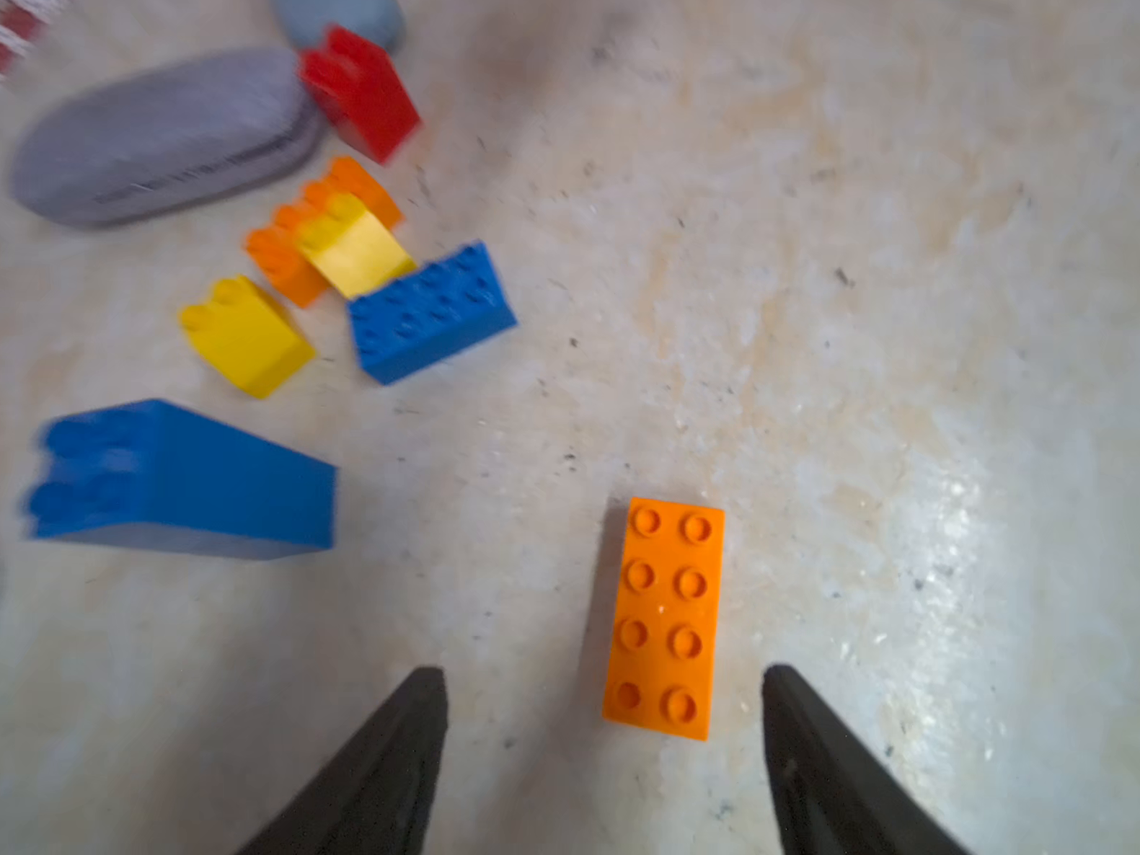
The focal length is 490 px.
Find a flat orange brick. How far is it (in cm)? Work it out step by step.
Pixel: (664, 619)
Opposite edges: (615, 612), (716, 625)
Span in the image = √((716 − 615)² + (625 − 612)²) = 102 px
True span ≈ 3.1 cm
Depth = focal length × true span ÷ span in the image = 490 × 3.1 ÷ 102 = 14.9 cm
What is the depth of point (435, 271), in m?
0.20
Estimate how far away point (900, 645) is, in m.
0.16
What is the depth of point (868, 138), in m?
0.22
